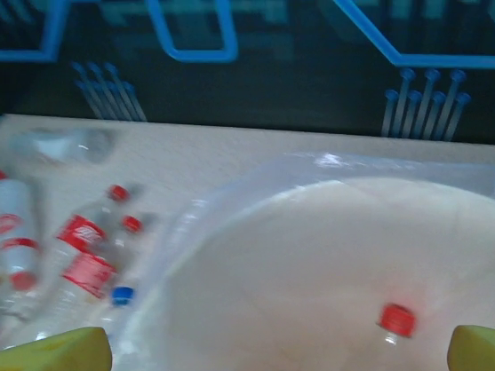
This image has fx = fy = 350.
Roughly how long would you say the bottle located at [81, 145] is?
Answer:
18.9 centimetres
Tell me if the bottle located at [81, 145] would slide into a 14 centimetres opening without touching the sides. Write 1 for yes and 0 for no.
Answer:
1
